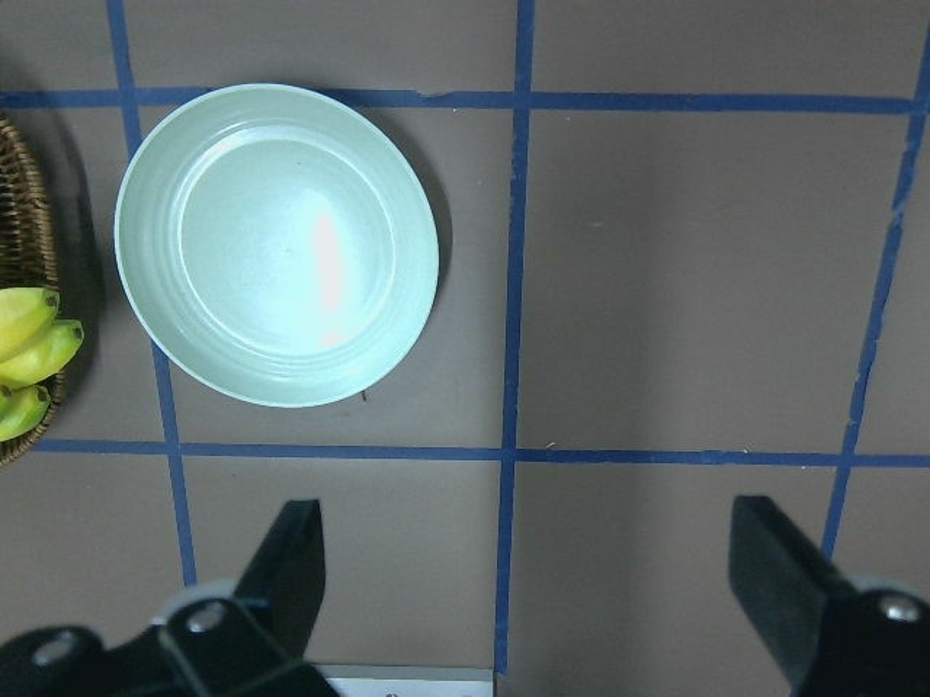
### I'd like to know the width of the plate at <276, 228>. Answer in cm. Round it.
19 cm

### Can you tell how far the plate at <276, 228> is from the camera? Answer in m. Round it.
0.42 m

